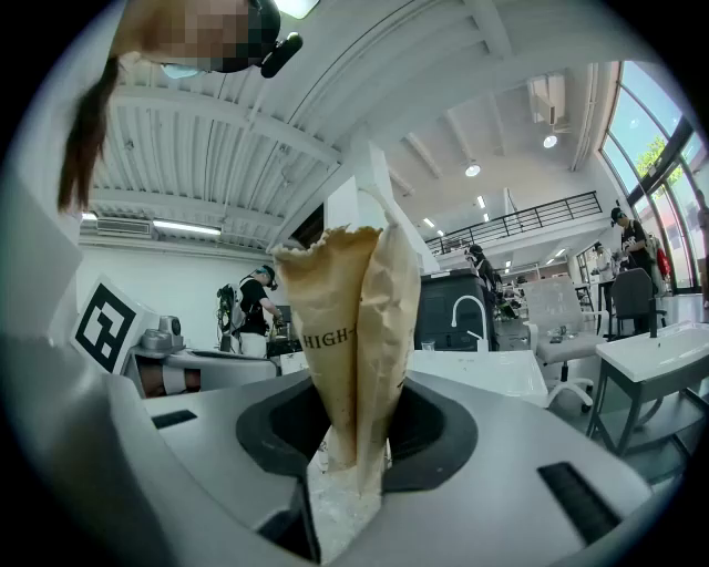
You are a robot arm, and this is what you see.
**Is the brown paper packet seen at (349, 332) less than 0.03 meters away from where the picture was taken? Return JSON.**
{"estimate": false}

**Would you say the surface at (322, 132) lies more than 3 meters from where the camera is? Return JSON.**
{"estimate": false}

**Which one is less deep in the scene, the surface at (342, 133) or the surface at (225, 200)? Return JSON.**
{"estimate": "surface at (342, 133)"}

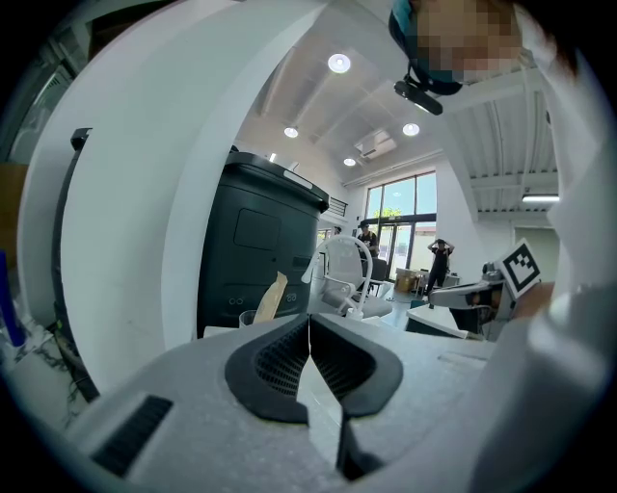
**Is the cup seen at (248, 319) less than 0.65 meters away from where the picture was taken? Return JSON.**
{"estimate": true}

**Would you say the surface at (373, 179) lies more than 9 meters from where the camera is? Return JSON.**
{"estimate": false}

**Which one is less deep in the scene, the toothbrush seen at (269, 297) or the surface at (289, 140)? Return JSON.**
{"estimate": "toothbrush seen at (269, 297)"}

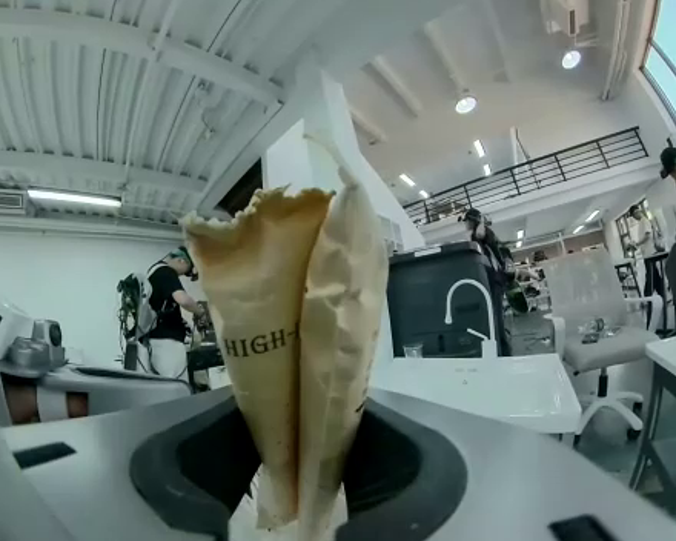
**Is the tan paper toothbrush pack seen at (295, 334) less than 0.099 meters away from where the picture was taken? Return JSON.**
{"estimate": true}

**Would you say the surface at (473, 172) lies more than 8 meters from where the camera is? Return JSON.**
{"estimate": false}

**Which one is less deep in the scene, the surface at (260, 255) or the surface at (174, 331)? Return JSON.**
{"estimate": "surface at (260, 255)"}

